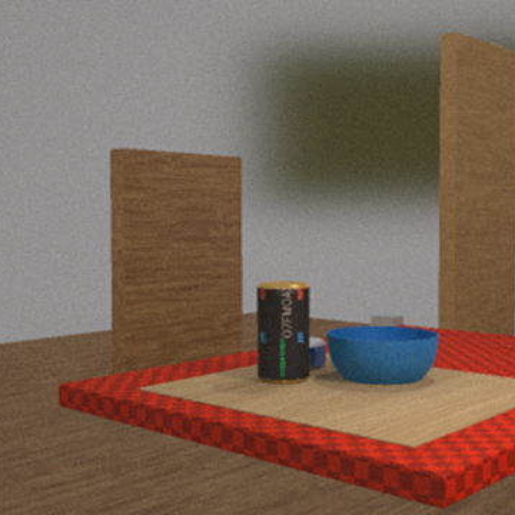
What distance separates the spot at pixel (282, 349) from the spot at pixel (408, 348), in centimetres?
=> 15.2
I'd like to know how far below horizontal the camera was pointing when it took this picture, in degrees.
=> 3
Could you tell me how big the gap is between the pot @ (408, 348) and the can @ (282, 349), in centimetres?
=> 2.4
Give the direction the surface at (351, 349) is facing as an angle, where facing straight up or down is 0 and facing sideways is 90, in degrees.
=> 85
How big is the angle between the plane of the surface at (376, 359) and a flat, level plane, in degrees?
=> 78
